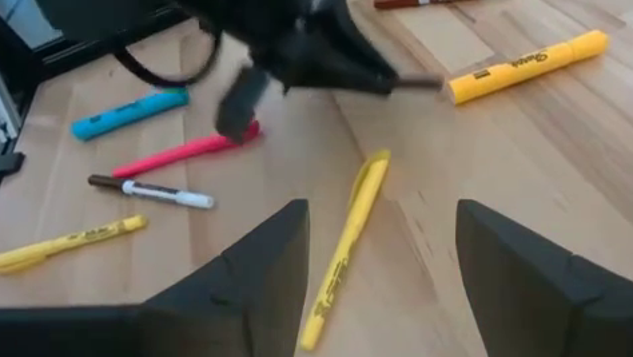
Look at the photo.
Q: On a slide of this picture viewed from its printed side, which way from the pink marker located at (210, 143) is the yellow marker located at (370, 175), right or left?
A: Right.
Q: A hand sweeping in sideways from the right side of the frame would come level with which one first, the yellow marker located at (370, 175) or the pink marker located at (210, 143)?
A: The yellow marker.
